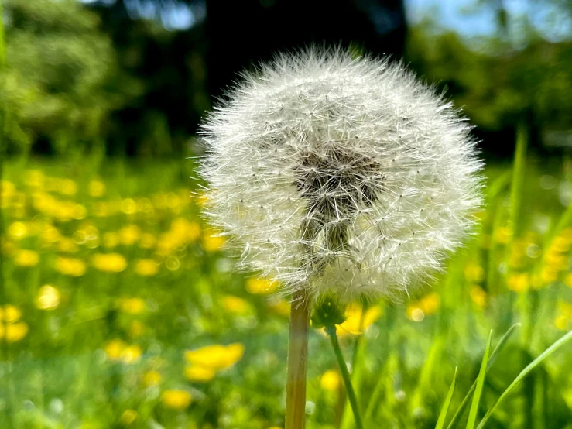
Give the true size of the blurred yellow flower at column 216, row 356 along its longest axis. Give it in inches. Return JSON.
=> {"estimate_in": 0.9}
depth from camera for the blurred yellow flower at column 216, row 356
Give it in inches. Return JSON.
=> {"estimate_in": 13.5}
